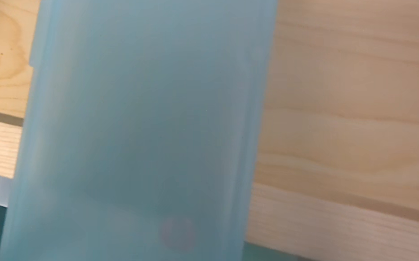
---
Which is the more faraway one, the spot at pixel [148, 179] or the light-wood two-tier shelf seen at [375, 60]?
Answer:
light-wood two-tier shelf seen at [375, 60]
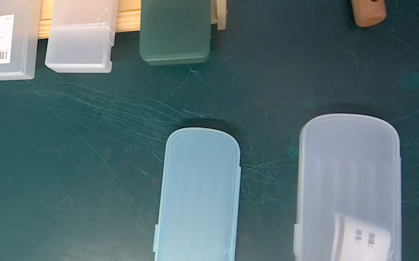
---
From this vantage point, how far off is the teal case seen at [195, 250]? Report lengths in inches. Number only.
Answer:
11.8
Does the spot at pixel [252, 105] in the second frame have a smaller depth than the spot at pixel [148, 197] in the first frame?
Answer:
no
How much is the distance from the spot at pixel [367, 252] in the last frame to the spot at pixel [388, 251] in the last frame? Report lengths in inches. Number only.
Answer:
0.6
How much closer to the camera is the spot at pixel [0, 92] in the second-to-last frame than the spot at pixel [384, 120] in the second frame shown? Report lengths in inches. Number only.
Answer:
8.4
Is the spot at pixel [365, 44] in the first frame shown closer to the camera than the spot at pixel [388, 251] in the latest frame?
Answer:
yes
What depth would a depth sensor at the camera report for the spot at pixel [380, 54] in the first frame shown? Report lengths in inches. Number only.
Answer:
5.4
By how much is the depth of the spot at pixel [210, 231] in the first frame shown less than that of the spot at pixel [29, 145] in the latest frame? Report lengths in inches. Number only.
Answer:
9.4
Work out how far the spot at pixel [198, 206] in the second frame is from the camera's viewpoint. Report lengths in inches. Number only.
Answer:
12.1
